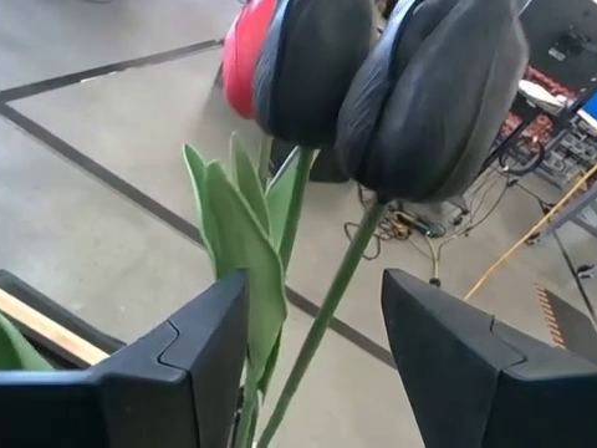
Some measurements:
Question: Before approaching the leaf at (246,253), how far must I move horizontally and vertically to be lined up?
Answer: left 22 millimeters, up 9 millimeters

